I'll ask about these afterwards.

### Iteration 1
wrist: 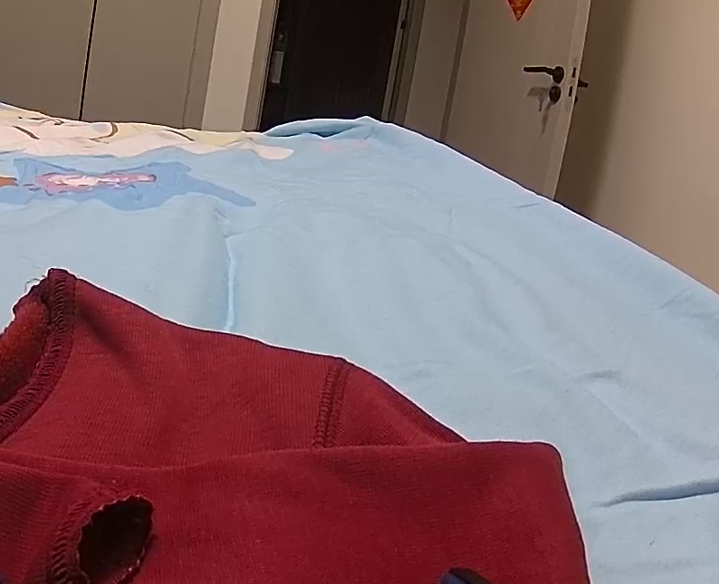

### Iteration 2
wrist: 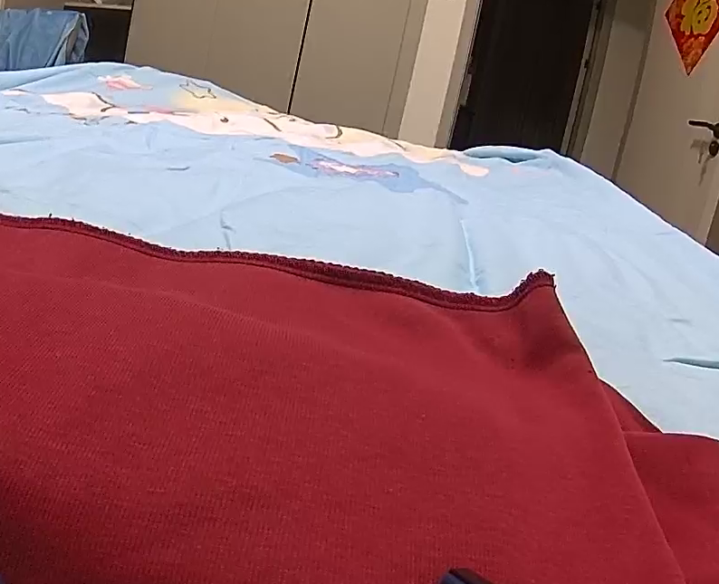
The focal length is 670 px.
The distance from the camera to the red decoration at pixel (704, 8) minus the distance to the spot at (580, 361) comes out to 1913 millimetres.
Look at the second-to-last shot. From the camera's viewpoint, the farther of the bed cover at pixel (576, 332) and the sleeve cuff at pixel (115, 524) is the bed cover.
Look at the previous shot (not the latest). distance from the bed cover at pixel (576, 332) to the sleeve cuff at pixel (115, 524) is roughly 320 millimetres
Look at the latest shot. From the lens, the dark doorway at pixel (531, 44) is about 4200 millimetres away.
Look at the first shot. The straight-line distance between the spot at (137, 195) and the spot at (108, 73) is 2236 millimetres.
